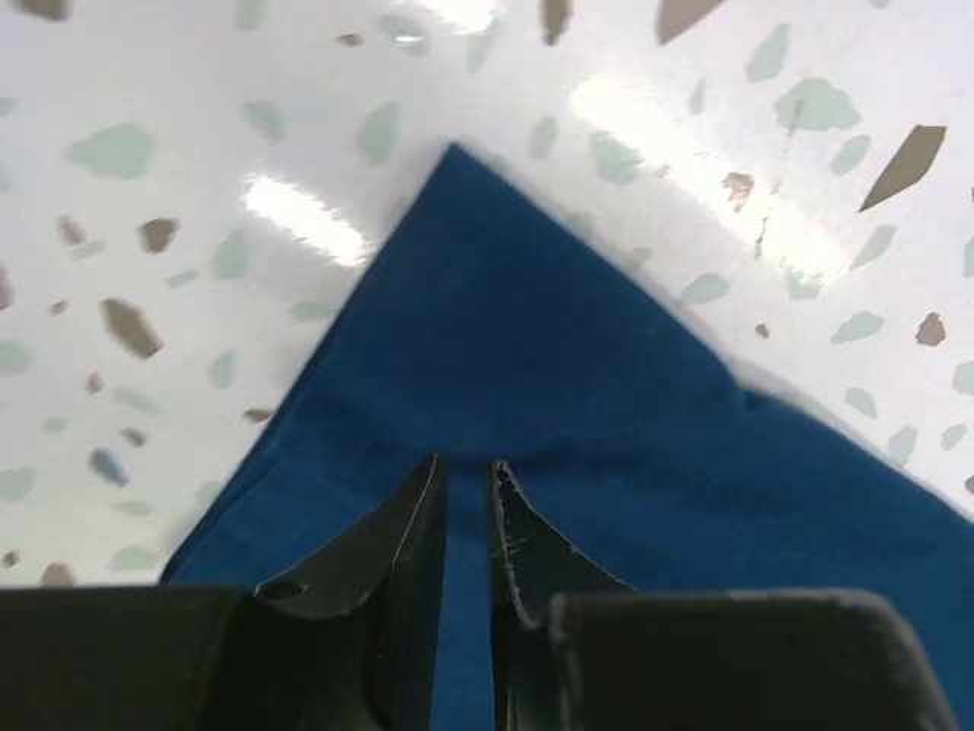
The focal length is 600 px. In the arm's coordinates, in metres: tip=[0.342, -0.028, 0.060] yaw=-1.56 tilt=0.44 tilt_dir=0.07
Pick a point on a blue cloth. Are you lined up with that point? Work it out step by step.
Blue cloth: at (489, 338)
Spot straight below the gripper: (473, 390)
Gap right in the image ≈ 0.005 m
Gap up in the image ≈ 0.017 m
Image right, in the arm's axes = (cos(yaw), sin(yaw)) = (cos(-1.56), sin(-1.56)) = (0.011, -1.000)
Image up, in the arm's axes = (-sin(yaw), cos(yaw)) = (1.000, 0.011)
Move = gap right × image right + gap up × image up = 0.005 × (0.011, -1.000) + 0.017 × (1.000, 0.011) = (0.017, -0.005) m
Goal = tip + move = (0.342, -0.028) + (0.017, -0.005) = (0.359, -0.033) m
Length of the move = √(0.017² + (-0.005)²) = 0.018 m
Lined up (within 0.02 m)? 0.018 < 0.02, so yes
